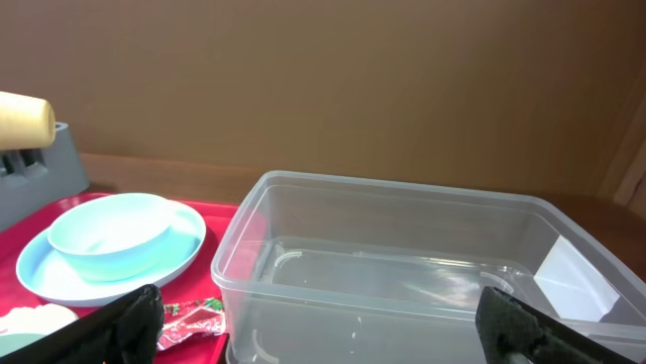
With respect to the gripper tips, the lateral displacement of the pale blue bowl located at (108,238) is 26 cm left.
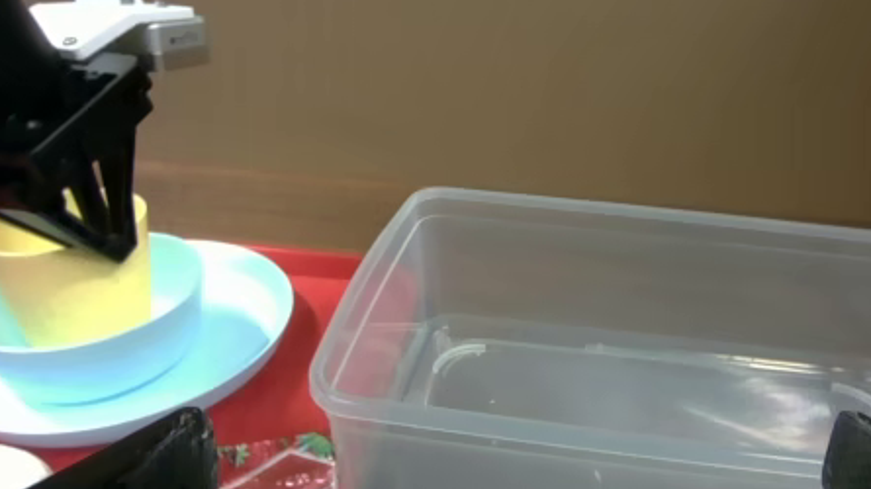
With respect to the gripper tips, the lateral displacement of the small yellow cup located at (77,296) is 23 cm left.
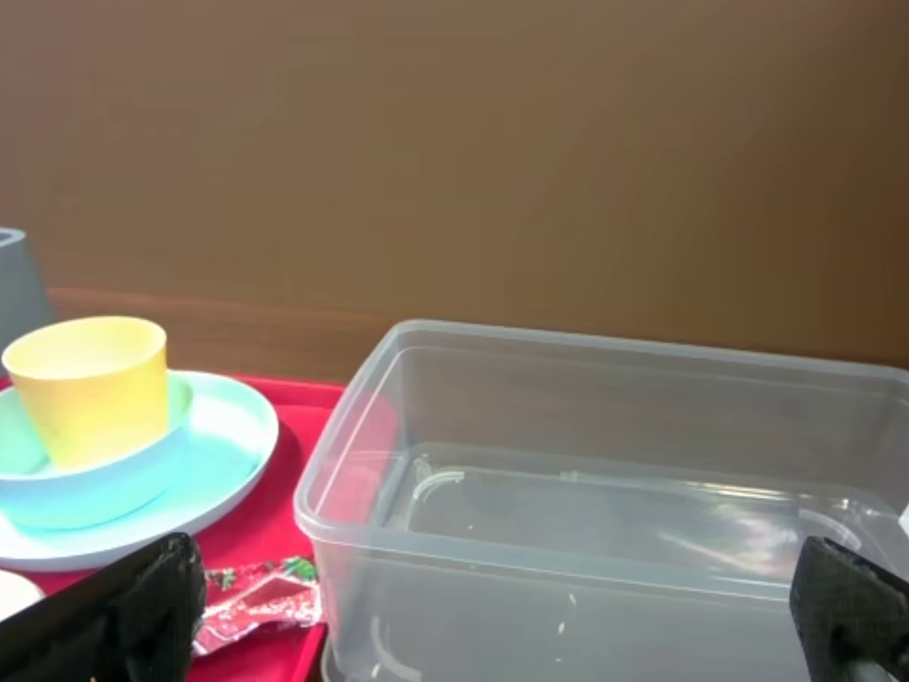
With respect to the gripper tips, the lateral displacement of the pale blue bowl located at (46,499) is 22 cm left.
